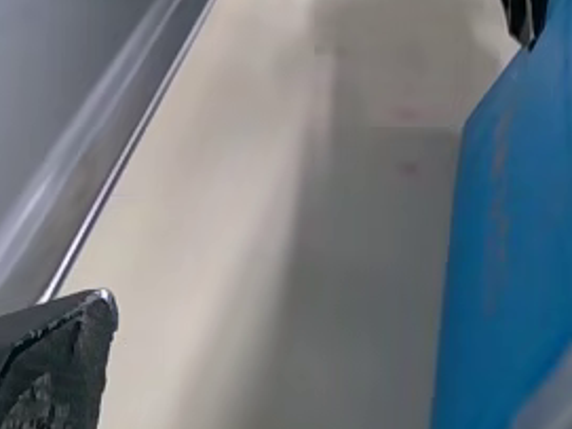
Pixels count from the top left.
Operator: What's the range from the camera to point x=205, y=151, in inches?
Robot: It's 10.1 in away.
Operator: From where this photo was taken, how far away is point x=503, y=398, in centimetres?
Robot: It's about 13.8 cm away.
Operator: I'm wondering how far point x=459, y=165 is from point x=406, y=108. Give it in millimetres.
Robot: About 38 mm, straight-line.
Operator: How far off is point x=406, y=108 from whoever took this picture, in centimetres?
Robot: I'd estimate 29.5 cm.
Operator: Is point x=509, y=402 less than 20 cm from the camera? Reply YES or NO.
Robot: YES
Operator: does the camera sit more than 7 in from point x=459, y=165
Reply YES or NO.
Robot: YES
